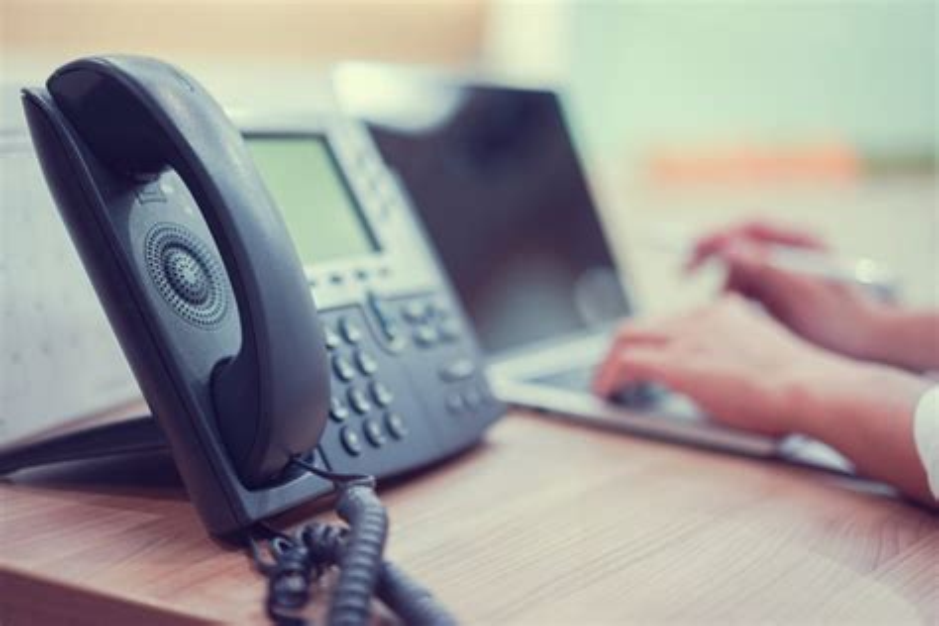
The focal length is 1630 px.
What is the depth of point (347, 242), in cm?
90.2
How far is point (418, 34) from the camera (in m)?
1.413
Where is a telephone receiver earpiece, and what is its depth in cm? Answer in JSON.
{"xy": [240, 230], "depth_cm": 70.5}
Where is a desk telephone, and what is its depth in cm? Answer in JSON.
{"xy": [250, 290], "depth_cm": 70.6}
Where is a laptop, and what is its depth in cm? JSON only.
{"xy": [525, 248], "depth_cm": 115.3}
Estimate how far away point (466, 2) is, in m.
1.495
